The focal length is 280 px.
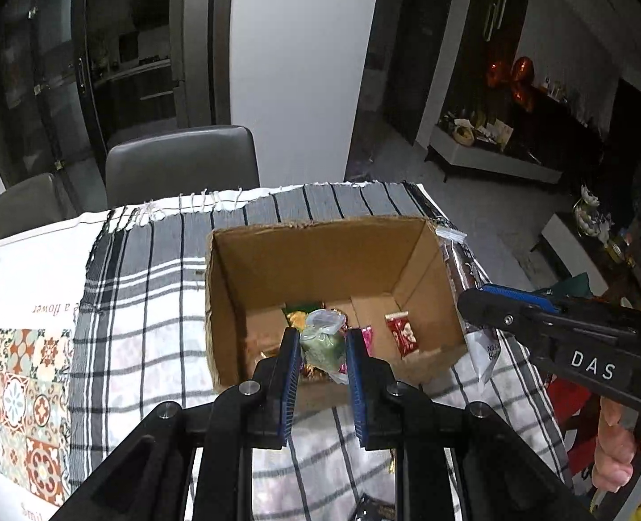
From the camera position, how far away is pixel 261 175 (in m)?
1.378

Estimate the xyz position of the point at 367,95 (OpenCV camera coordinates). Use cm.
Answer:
(56.9, -203.6, 291.7)

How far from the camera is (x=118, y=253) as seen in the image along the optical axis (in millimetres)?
398

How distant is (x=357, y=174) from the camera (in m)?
1.627

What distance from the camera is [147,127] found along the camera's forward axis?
7.684ft

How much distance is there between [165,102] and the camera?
2.334m

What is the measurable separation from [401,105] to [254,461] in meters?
3.247

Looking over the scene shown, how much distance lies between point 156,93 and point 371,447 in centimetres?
342.6

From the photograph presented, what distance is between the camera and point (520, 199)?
7.303 feet

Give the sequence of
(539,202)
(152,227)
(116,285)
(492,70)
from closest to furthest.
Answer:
(116,285) < (152,227) < (492,70) < (539,202)

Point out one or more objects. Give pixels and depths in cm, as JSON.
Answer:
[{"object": "grey checked cloth", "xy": [147, 285], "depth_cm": 36.5}, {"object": "open cardboard box", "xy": [322, 256], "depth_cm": 29.7}, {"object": "red packet", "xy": [401, 335], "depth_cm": 32.8}]

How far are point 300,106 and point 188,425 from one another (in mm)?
1314

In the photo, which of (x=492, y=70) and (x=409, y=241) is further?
(x=492, y=70)

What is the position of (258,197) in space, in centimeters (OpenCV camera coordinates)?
(-12.4, -12.5, 52.7)

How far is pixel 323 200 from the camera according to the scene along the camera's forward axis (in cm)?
54.1

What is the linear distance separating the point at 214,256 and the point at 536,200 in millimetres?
3319

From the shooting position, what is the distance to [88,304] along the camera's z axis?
322 millimetres
